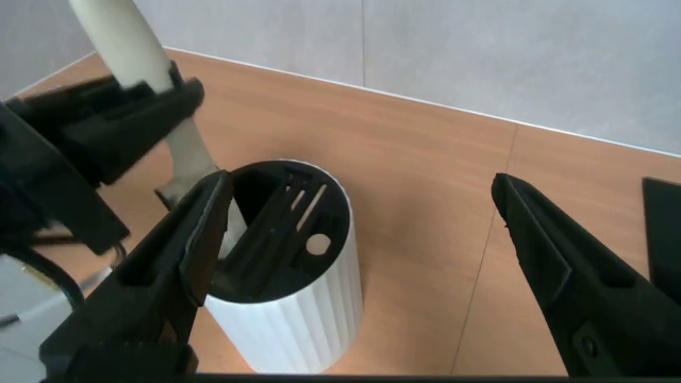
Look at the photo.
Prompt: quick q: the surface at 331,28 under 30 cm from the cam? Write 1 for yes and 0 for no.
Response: 0

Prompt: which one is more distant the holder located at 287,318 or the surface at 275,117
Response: surface at 275,117

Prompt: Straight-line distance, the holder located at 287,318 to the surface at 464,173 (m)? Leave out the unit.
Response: 0.433

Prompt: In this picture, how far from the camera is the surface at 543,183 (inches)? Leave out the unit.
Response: 22.3

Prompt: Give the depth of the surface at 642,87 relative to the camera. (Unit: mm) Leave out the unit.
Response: 522

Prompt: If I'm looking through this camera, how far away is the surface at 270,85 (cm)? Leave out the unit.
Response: 81.9

